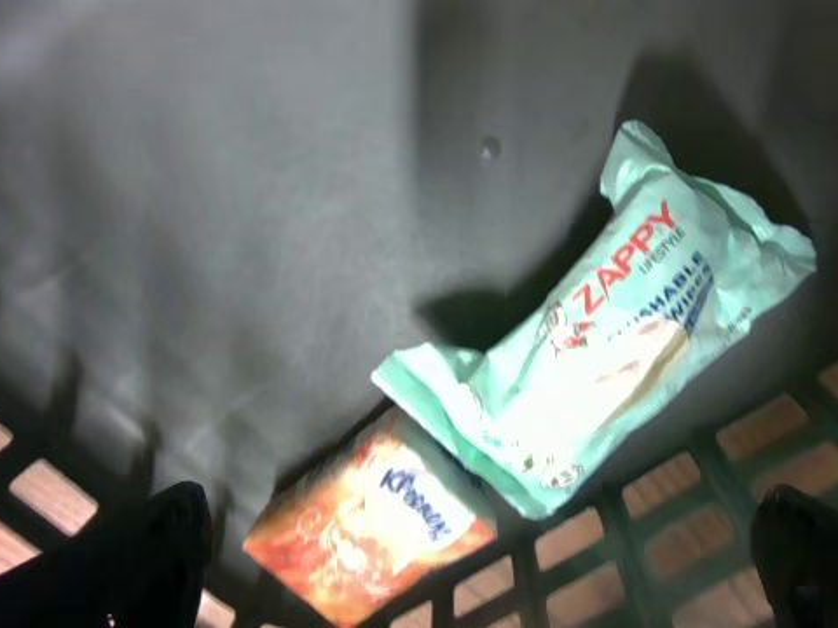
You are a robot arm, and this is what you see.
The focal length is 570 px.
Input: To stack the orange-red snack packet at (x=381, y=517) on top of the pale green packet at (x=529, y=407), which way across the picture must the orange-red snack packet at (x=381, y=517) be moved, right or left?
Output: Right
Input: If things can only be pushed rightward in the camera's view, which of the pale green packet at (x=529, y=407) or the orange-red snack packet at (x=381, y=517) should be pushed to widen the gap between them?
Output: The pale green packet
